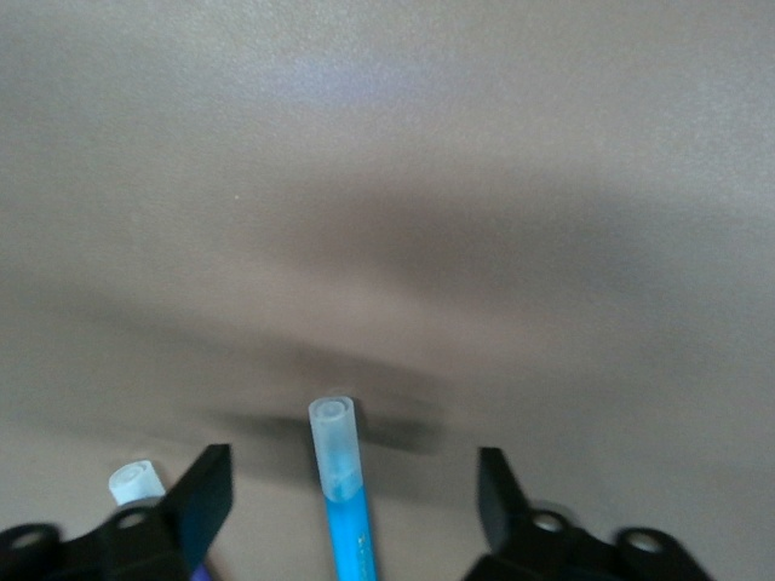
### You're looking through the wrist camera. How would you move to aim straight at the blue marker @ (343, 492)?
0.2 in left, 0.5 in down.

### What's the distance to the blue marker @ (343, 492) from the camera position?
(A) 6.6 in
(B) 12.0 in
A

